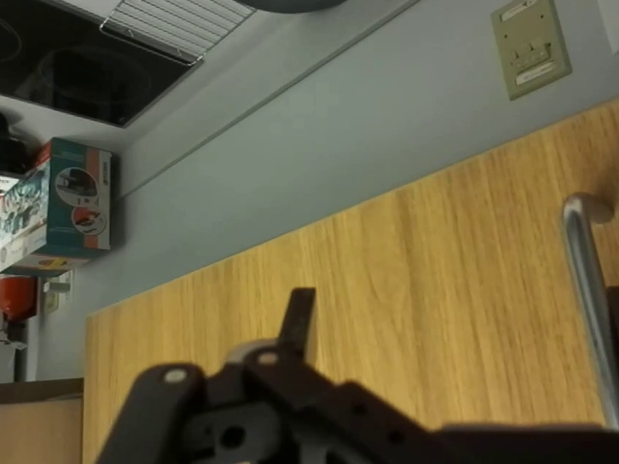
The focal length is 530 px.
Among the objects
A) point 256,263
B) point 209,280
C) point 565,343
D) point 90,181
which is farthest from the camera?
point 90,181

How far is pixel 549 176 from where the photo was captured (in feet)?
0.601

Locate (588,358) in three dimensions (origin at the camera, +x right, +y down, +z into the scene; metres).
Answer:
(0.089, 0.040, 0.161)

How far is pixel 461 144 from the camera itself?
631 mm

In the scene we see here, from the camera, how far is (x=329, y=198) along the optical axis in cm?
78.3

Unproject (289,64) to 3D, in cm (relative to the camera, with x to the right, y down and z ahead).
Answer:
(-3.1, -27.4, 87.6)

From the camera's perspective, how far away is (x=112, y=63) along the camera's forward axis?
37.74 inches

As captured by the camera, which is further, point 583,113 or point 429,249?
point 429,249

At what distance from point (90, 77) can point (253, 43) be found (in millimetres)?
308

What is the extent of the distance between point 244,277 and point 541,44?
46.1cm

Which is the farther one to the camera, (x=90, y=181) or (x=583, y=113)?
(x=90, y=181)

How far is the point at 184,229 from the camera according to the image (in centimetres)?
105.4

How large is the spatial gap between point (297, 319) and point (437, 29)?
0.634m

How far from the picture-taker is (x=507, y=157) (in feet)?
0.639

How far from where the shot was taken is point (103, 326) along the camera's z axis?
42.4 centimetres

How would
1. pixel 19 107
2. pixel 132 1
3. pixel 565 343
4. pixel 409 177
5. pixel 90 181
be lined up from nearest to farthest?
pixel 565 343 → pixel 409 177 → pixel 132 1 → pixel 19 107 → pixel 90 181

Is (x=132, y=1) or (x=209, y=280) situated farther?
(x=132, y=1)

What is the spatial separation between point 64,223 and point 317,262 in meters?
1.035

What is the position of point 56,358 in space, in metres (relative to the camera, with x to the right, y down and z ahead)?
(-0.649, 0.328, 1.420)

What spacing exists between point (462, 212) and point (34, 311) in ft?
5.184

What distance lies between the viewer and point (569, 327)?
0.173 metres

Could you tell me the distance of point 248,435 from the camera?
4.61 inches

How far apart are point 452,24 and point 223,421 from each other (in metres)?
0.655
